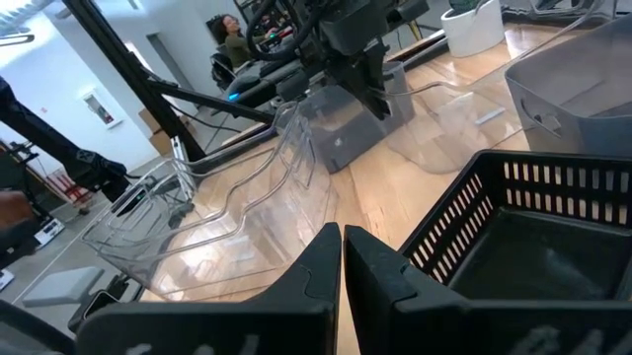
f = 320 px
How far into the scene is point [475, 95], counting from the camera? Roughly 46.0 cm from the viewpoint.
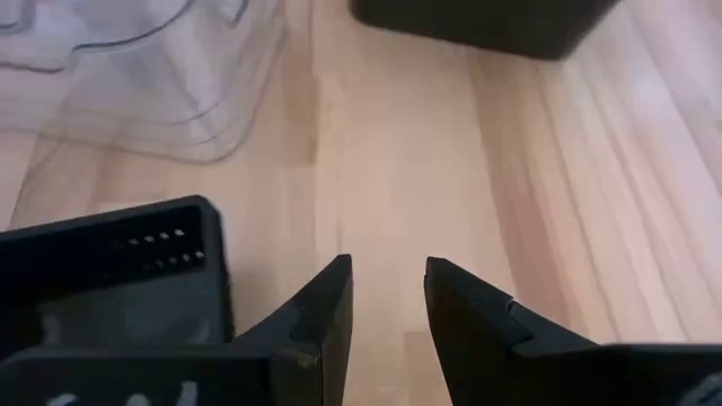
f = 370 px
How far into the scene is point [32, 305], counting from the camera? Roughly 19.1 cm from the viewpoint.
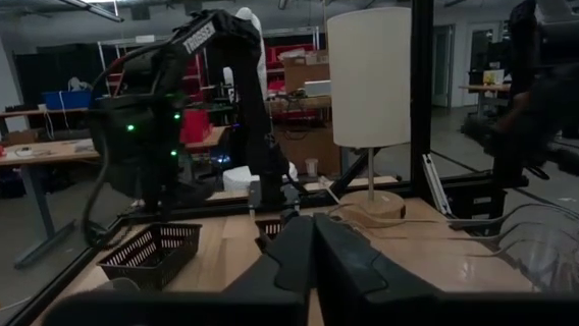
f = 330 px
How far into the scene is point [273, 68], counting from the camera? Roughly 325.0 cm from the viewpoint.
